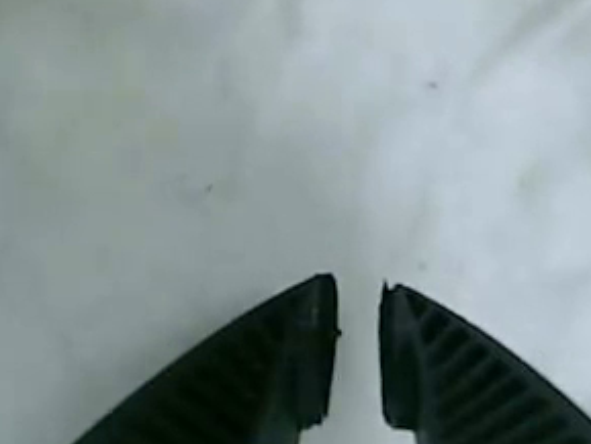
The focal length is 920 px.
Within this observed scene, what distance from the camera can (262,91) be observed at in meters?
0.139

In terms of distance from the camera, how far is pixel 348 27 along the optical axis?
0.137 meters

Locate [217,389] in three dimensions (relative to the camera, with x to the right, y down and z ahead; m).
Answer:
(-0.009, 0.020, 0.113)

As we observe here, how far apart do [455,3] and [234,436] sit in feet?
0.235

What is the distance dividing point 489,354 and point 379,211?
0.032 m

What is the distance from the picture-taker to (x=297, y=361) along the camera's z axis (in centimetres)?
12.0

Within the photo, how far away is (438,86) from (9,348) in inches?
3.00

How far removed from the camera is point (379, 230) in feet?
0.459

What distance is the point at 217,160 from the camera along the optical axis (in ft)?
0.463

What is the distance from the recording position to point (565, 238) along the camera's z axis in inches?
5.42

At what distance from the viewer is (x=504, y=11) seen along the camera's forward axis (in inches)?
5.32

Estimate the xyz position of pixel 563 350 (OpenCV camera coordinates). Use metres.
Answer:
(0.041, 0.020, 0.139)

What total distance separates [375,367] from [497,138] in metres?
0.040

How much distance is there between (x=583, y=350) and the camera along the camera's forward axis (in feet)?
0.456

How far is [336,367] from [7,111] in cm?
6.3

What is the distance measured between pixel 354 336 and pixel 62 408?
0.046 metres

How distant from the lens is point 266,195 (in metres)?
0.141

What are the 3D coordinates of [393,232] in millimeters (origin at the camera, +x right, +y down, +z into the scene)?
(15, 2, 140)
